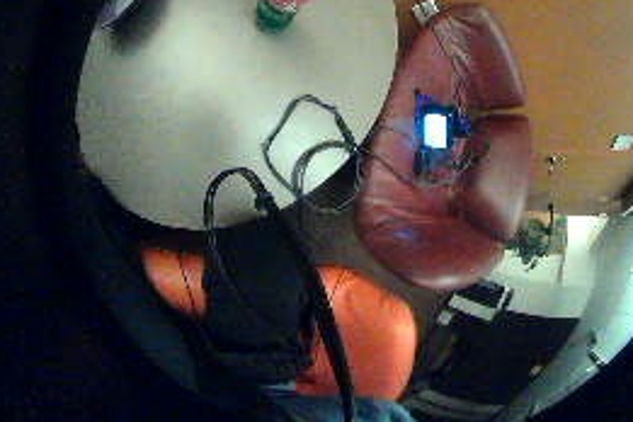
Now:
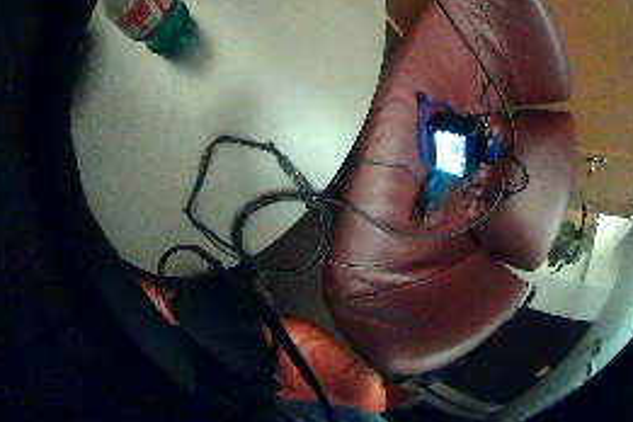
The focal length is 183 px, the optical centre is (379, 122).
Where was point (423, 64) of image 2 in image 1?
[418, 70]
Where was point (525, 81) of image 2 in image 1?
[487, 90]
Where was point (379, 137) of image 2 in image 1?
[392, 115]
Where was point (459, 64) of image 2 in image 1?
[441, 73]
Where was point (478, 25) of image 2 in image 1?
[454, 48]
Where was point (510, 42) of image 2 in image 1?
[476, 62]
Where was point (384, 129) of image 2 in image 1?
[394, 110]
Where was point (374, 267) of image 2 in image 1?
[392, 204]
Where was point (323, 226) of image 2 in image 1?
[358, 170]
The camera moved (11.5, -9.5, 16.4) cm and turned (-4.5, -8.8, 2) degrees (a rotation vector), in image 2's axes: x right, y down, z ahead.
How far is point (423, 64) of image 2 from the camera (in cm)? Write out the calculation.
Same point in image 1: (418, 70)
Lens distortion: small
With the camera's turn undone = (418, 70) rotated by (4.5, 8.8, -2) degrees = (448, 49)
Parallax in x = 448 - 423 = 25 px
Pixels from centre = 448 - 379 = 69 px
Depth = (focal length * move right - pixels from centre * move ahead) / parallax = (183 * 11.5 - 69 * 16.4) / 25 = (2104.5 - 1131.6) / 25 = 972.9 / 25 = 38.9 cm
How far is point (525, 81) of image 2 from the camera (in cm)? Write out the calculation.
Same point in image 1: (487, 90)
Lens distortion: too large to triangulate
Estimated depth ~ 54.5 cm
